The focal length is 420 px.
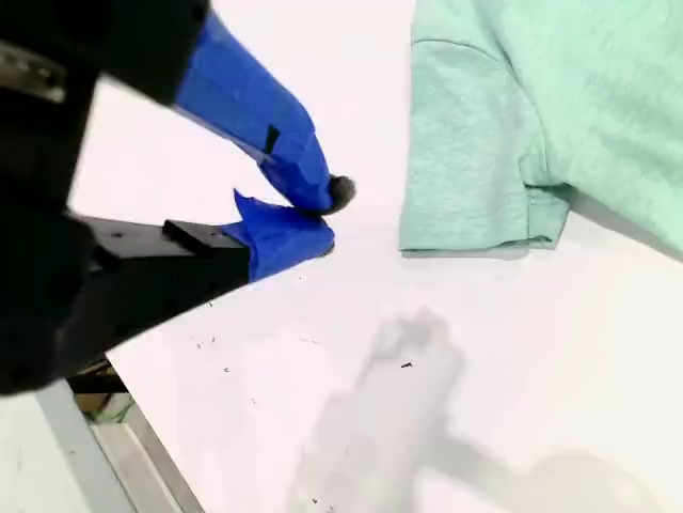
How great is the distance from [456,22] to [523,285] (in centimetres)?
10.5

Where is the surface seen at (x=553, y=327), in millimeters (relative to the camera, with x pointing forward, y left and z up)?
(142, -71, -22)

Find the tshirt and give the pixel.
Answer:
(555, 87)

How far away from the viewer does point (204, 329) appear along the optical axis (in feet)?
0.818

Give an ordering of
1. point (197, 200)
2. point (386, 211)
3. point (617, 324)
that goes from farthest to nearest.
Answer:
1. point (197, 200)
2. point (386, 211)
3. point (617, 324)

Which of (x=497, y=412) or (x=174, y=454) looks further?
(x=174, y=454)

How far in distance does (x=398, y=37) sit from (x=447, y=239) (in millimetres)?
102

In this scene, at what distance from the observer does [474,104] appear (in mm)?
162

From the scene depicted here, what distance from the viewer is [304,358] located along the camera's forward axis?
203mm

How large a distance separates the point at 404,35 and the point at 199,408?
0.226 meters

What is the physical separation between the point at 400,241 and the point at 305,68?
0.395ft

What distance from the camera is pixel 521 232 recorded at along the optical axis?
0.145m

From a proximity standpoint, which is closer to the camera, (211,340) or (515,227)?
(515,227)

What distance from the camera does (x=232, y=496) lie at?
0.219 m

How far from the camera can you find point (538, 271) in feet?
0.483

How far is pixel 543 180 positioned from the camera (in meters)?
0.144

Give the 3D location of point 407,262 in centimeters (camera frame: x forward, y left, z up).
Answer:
(17.8, -2.6, 0.0)

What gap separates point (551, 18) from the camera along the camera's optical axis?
0.471 feet
